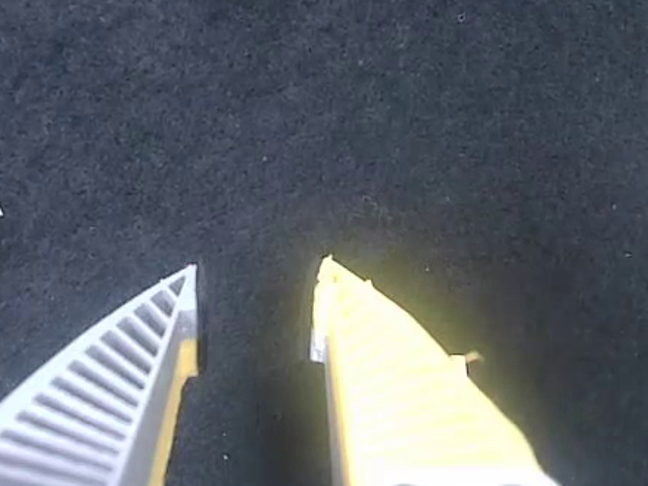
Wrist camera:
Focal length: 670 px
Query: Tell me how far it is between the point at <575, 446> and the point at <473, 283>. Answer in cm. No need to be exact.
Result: around 5 cm
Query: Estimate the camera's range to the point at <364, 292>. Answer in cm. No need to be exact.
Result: around 13 cm
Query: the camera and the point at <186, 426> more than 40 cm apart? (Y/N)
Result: N
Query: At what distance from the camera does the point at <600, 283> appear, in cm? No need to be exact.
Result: around 19 cm
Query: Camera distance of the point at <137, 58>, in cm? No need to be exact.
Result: around 17 cm
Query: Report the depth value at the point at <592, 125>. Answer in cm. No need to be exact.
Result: around 20 cm
